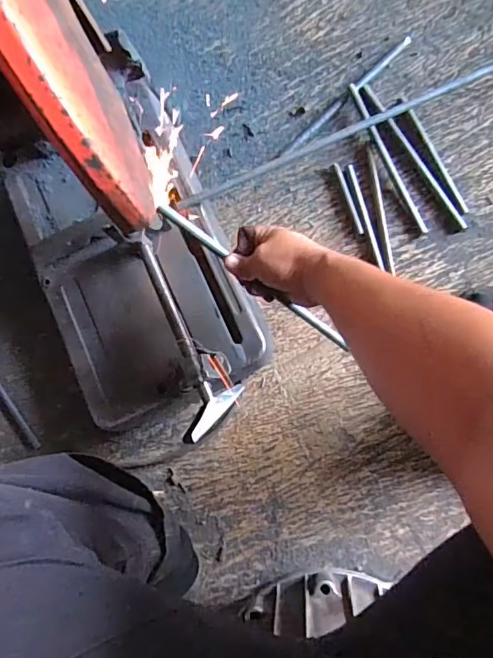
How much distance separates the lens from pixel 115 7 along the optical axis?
76.8cm

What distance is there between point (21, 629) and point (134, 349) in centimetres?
37.4

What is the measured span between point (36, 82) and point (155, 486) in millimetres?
546

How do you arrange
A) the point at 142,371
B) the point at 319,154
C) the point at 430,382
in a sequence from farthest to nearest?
the point at 319,154, the point at 142,371, the point at 430,382

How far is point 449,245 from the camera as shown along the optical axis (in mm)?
656

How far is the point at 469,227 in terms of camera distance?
0.655 metres

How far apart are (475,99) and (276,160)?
0.295 meters

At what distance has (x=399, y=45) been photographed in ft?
2.279

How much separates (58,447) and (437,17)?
0.842 m

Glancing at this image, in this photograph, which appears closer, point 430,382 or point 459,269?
point 430,382

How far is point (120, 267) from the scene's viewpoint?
0.642 metres

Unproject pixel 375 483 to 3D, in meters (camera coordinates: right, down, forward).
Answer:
(0.172, 0.206, 0.631)

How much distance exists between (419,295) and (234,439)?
41.3cm

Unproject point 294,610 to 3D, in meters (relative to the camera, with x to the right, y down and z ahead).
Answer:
(0.058, 0.338, 0.566)

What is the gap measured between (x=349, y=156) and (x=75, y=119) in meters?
0.499

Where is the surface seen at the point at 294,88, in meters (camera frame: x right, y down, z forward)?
(0.072, -0.362, 0.711)

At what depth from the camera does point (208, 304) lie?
0.620 m

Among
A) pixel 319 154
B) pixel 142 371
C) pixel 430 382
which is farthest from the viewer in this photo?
pixel 319 154

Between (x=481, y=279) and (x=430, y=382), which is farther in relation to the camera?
(x=481, y=279)

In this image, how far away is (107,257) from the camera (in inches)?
25.31

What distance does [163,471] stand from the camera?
67.0cm

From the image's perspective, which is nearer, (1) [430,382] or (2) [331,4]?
(1) [430,382]

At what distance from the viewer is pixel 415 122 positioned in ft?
2.180
